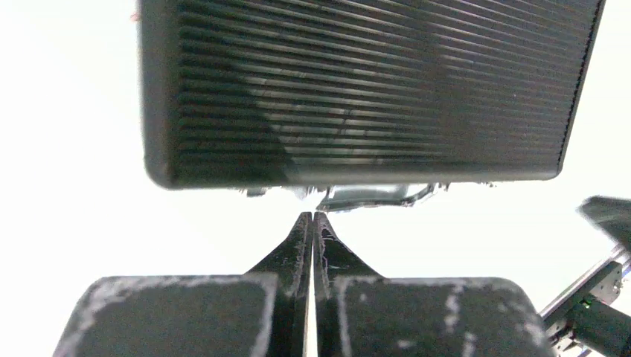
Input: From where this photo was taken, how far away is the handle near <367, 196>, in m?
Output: 0.257m
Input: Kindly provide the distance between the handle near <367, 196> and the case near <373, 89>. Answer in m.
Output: 0.110m
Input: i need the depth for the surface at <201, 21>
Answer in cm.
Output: 12.7cm
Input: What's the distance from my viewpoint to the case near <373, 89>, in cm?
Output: 16.5cm
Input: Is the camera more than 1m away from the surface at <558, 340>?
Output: no
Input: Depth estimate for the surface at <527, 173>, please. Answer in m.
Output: 0.235m
